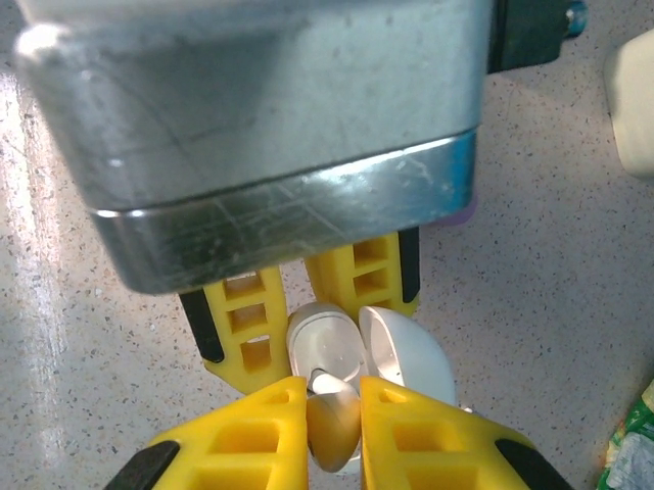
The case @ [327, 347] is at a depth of 0.11 m.
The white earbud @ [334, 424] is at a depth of 0.08 m.
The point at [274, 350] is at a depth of 0.11 m.
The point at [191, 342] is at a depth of 0.28 m.
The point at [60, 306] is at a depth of 0.25 m.
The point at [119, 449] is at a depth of 0.27 m.
